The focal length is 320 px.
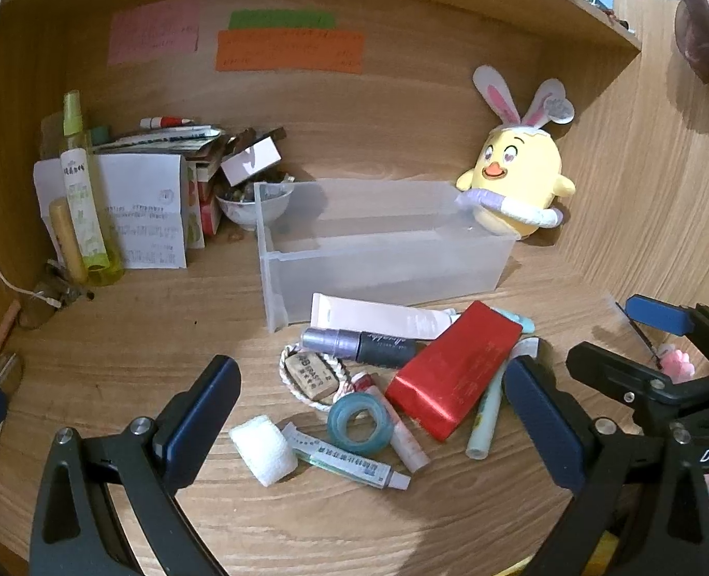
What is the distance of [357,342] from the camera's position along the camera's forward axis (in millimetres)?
231

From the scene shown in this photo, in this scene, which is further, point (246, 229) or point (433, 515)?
point (246, 229)

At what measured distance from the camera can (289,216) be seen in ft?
1.22

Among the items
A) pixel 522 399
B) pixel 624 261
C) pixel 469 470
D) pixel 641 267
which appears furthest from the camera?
pixel 624 261

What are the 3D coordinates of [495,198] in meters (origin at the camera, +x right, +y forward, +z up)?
(0.188, 0.384, 0.119)

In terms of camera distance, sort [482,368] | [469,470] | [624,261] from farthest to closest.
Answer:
[624,261]
[482,368]
[469,470]

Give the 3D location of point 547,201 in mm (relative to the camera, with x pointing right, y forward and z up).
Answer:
(272, 378, 119)

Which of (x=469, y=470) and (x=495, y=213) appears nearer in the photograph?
(x=469, y=470)

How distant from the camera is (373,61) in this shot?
36.7cm

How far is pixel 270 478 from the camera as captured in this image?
148mm

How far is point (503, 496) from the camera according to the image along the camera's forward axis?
0.16 metres

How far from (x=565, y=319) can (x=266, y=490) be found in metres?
0.34

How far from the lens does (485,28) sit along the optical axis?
0.35 metres

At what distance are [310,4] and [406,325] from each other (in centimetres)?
42.2

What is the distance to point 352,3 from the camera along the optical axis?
30.6 centimetres

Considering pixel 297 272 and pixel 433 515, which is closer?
pixel 433 515

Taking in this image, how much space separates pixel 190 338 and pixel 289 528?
176 mm

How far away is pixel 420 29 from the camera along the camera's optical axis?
0.34 metres

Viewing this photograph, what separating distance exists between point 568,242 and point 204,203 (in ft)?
1.73

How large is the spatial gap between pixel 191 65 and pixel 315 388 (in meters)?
0.42

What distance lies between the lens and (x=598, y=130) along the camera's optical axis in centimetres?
31.7

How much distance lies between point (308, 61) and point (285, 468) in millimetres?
450

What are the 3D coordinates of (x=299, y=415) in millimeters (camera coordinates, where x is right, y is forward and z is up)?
(-38, 206, -88)
